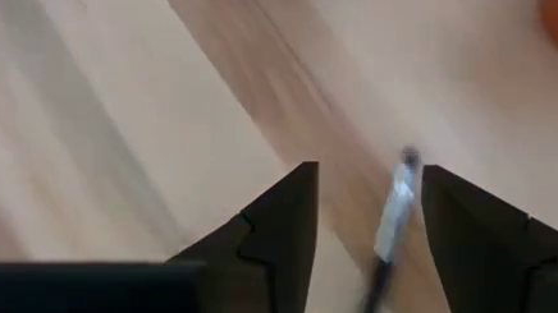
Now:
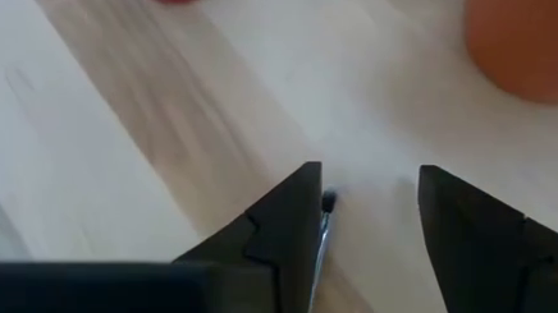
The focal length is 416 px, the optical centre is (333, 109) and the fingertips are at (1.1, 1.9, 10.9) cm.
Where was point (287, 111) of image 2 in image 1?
[373, 80]
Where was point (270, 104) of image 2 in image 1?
[358, 73]
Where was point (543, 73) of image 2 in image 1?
out of view
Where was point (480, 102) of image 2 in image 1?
[552, 73]
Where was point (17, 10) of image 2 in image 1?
out of view
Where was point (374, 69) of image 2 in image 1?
[452, 42]
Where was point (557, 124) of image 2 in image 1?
out of view
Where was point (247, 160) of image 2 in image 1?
[339, 123]
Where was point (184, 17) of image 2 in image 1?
out of view
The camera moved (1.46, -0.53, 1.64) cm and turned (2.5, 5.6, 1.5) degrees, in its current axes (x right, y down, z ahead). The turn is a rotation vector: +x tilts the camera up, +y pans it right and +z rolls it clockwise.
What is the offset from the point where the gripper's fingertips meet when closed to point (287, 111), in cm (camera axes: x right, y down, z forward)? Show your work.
Match in image 1: (373, 80)
Lens distortion: small
Without the rotation = (373, 80) rotated by (-2.5, -5.6, -1.5) degrees = (332, 98)
Shift in x = 332 - 287 = 45 px
Pixels from centre = 332 - 333 = -1 px
Depth = (focal length * move right - pixels from centre * move ahead) / shift = (416 * 1.46 - (-1) * 1.64) / 45 = (607.36 - (-1.64)) / 45 = 609 / 45 = 13.5 cm
Right of the camera = (x - centre x) * depth / focal length = (287 - 333) * 13.5 / 416 = -1.5 cm
Down from the camera = (y - centre y) * depth / focal length = (111 - 109) * 13.5 / 416 = 0.1 cm
From the fingertips = (right, down, depth) - fingertips = (-1.5, 0.1, 13.5) - (1.1, 1.9, 10.9) = (-2.6, -1.8, 2.6) cm
Would the fingertips close on that exact spot? no
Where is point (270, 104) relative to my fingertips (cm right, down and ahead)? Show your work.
Match in image 1: (358, 73)
Lens distortion: small
Without the rotation = (358, 73) rotated by (-2.5, -5.6, -1.5) degrees = (317, 91)
Shift in x = 317 - 270 = 47 px
Pixels from centre = 317 - 333 = -16 px
Depth = (focal length * move right - pixels from centre * move ahead) / shift = (416 * 1.46 - (-16) * 1.64) / 47 = (607.36 - (-26.24)) / 47 = 633.6 / 47 = 13.5 cm
Right of the camera = (x - centre x) * depth / focal length = (270 - 333) * 13.5 / 416 = -2.0 cm
Down from the camera = (y - centre y) * depth / focal length = (104 - 109) * 13.5 / 416 = -0.2 cm
From the fingertips = (right, down, depth) - fingertips = (-2.0, -0.2, 13.5) - (1.1, 1.9, 10.9) = (-3.1, -2.1, 2.6) cm
Would the fingertips close on that exact spot? no
